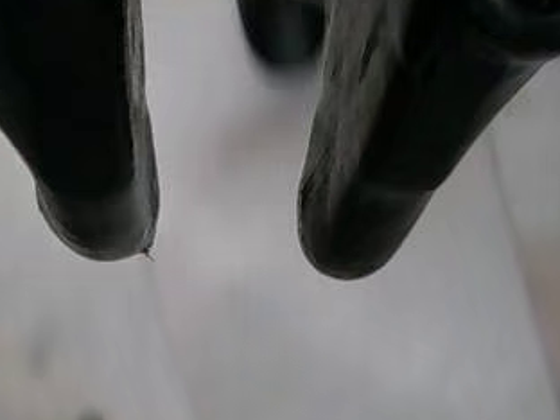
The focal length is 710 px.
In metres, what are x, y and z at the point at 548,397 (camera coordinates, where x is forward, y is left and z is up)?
(0.647, -0.243, -0.171)

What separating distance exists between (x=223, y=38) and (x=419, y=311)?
0.294 metres

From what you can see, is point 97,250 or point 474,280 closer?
point 97,250

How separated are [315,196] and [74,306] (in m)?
0.568

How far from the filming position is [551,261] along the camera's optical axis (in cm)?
64.7

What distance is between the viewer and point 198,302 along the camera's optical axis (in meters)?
0.631

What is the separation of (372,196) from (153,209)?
31mm

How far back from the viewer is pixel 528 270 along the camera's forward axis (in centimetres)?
64.6

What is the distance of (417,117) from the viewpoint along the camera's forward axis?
69mm

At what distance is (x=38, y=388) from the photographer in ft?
2.045

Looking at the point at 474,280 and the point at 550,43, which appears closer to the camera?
the point at 550,43

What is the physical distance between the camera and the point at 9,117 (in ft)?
0.213

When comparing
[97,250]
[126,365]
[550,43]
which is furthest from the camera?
[126,365]

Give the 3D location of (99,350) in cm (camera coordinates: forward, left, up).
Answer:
(62.6, 16.4, -12.8)

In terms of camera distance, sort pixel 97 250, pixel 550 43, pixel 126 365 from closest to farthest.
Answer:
1. pixel 550 43
2. pixel 97 250
3. pixel 126 365

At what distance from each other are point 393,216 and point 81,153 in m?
0.037

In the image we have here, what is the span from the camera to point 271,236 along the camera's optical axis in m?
0.634

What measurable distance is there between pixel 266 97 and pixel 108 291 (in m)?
0.221

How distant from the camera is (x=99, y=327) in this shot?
62.6 centimetres

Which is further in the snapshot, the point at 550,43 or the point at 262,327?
the point at 262,327

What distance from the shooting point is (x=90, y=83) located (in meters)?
0.063

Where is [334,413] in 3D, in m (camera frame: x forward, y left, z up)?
(0.637, -0.050, -0.186)
